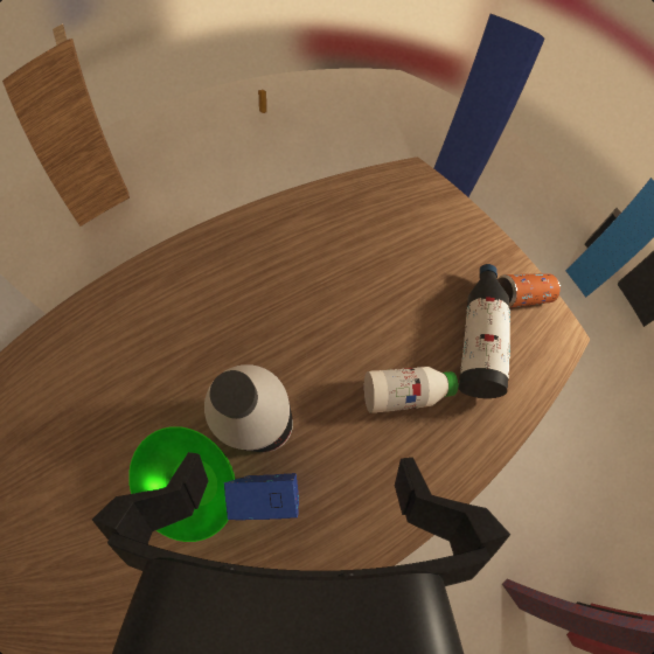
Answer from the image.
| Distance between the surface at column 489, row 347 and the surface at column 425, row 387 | 9.8 centimetres |
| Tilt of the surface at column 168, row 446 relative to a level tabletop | 50° |
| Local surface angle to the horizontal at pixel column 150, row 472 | 52° |
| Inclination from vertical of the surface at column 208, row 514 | 47° |
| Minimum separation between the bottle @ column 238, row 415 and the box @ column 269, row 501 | 2.6 centimetres |
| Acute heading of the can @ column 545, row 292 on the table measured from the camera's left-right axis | 10° |
